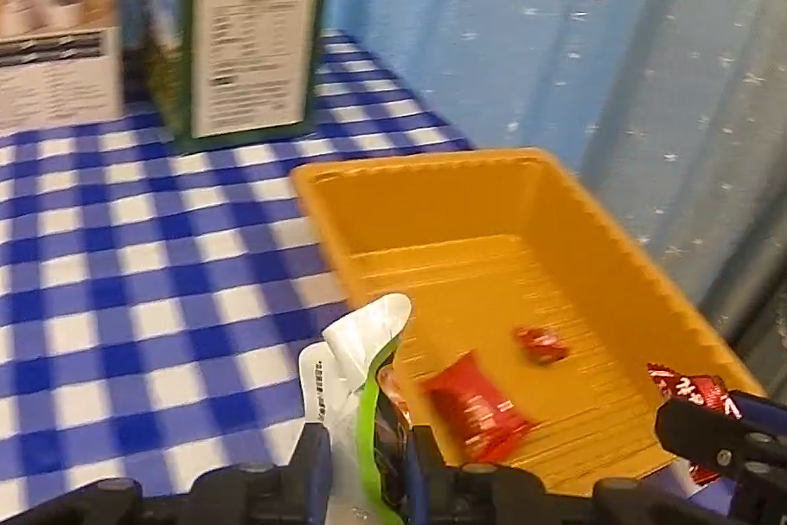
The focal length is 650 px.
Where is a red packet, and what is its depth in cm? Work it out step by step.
Position in the image: (480, 414)
Opposite edges: (439, 373), (511, 454)
Apparent size = sqrt((511 - 439)^2 + (454 - 373)^2) = 108 px
Physical size ≈ 6.1 cm
Depth = focal length * physical size / apparent size = 650 * 6.1 / 108 = 36.7 cm
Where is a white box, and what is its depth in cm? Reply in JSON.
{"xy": [47, 25], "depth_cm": 46.3}
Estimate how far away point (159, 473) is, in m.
0.31
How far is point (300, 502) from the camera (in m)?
0.10
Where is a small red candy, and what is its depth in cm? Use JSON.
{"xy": [542, 342], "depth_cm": 39.9}
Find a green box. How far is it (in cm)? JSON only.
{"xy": [251, 29], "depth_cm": 47.0}
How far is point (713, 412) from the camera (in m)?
0.18
